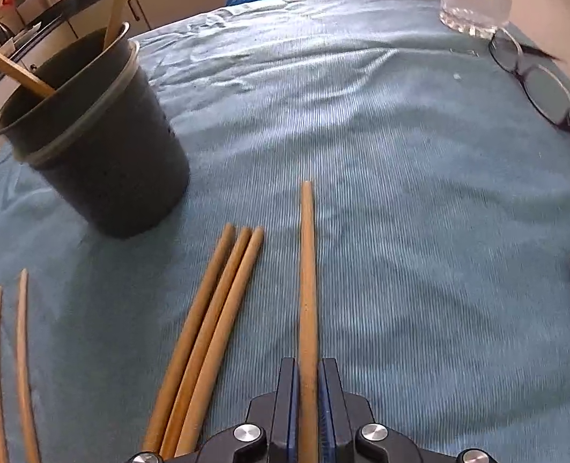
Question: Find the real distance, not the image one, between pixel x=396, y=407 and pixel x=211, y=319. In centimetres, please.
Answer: about 8.6 centimetres

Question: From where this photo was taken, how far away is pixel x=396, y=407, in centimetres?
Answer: about 10.7 centimetres

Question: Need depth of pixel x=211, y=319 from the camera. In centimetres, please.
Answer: about 13.8 centimetres

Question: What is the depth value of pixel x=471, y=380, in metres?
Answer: about 0.106 metres

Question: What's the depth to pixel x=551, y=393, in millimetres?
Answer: about 93 millimetres

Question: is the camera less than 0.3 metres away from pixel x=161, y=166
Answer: yes

